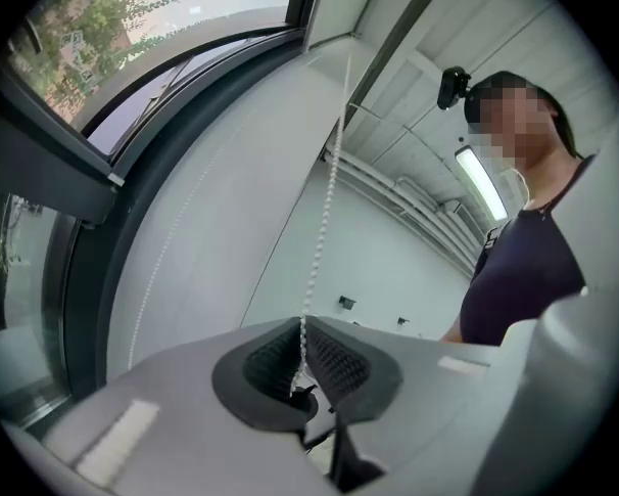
1. What's the range from the camera to the surface at (287, 308)?
(A) 0.77 m (B) 0.51 m (C) 1.70 m (D) 1.14 m
(C)
2. Does the gap between the lens and the surface at (365, 106) exceed 0.7 m?
(A) Yes (B) No
(A)
3. what is distance of the surface at (401, 118) to the camera
(A) 1.85 m (B) 1.18 m
(B)
4. Compute the depth difference, the surface at (397, 300) minus the surface at (278, 275).
(A) 0.22 m (B) 0.45 m (C) 0.10 m (D) 0.05 m
(B)
5. How much distance separates the camera from the surface at (367, 253)?
(A) 1.39 m (B) 4.75 m (C) 3.15 m (D) 2.09 m
(D)
